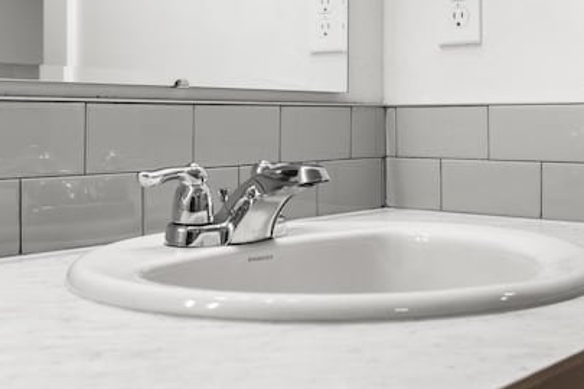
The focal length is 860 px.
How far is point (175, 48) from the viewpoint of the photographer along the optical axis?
3.75 feet

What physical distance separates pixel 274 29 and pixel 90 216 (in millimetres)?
458

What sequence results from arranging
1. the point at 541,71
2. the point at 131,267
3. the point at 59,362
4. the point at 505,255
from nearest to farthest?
the point at 59,362 → the point at 131,267 → the point at 505,255 → the point at 541,71

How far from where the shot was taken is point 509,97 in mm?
1375

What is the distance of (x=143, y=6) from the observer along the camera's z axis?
3.59ft

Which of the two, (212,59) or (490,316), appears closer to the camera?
(490,316)

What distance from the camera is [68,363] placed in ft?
1.79

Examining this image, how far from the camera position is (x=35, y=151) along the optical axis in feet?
3.18

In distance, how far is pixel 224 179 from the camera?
1.20 metres

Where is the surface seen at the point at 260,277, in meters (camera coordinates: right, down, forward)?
(-0.04, 0.10, 1.00)

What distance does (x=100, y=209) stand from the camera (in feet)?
3.44

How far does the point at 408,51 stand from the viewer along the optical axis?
4.89 feet

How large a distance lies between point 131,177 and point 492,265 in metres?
0.46

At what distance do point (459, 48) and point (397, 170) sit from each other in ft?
0.78

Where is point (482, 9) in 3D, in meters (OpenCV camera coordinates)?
(0.31, -0.30, 1.39)

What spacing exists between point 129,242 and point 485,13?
75 cm

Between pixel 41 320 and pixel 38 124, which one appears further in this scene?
pixel 38 124

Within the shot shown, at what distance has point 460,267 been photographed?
1.09 meters

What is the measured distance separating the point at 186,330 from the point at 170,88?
0.57 m

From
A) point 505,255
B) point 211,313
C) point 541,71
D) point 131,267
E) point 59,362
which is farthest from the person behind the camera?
point 541,71

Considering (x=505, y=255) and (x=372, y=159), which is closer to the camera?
(x=505, y=255)

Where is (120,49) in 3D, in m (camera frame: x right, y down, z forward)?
(-0.21, -0.18, 1.06)

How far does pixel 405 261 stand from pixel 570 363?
1.92 feet
